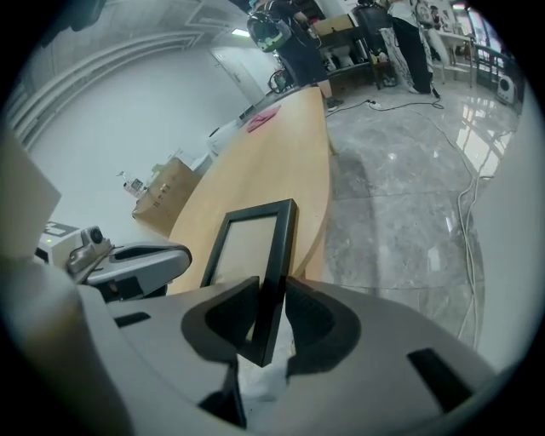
1. how far is the surface at 309,104 from the surface at 246,169 in real life
(Unit: cm)
30.1 cm.
2. how far is the surface at 249,180 from the surface at 178,138 in real life
(Unit: cm)
204.2 cm.
3. how far is the surface at 364,116 from the surface at 323,228 in real life
(Unit: cm)
134.6 cm.
4. Compute the depth of the surface at 210,158 in camera coordinates. (Unit: cm)
130.7 cm.
5. Depth difference? the surface at 178,138 vs. the surface at 246,169. (Unit: cm)
116.3 cm.
6. Given the surface at 309,104 and the surface at 323,228, return the one farther from the camera.
The surface at 309,104.
7. the depth at the surface at 364,116 (cm)?
79.2 cm.
8. How far is the surface at 249,180 from me, looking through this camera (cm)?
23.3 cm.
